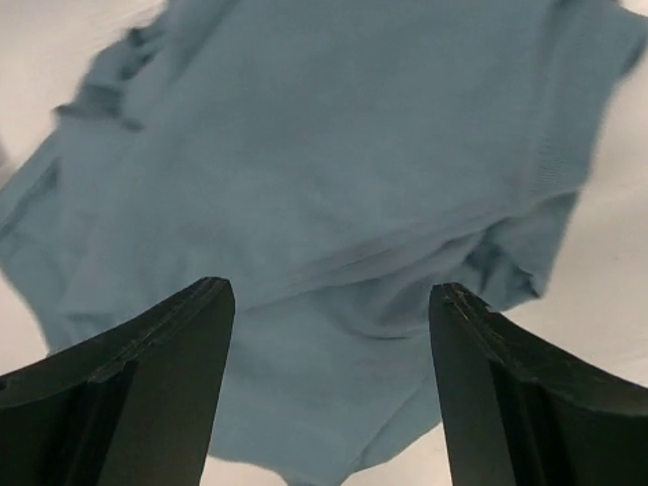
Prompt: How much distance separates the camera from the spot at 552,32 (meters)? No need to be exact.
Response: 0.18 m

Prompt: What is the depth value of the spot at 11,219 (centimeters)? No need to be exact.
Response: 33 cm

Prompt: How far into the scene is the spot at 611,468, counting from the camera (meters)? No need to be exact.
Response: 0.05 m

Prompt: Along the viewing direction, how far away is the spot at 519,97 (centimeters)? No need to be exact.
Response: 19 cm

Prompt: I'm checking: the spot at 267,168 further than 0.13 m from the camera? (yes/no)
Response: yes

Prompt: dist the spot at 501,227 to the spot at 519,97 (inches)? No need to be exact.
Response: 3 in

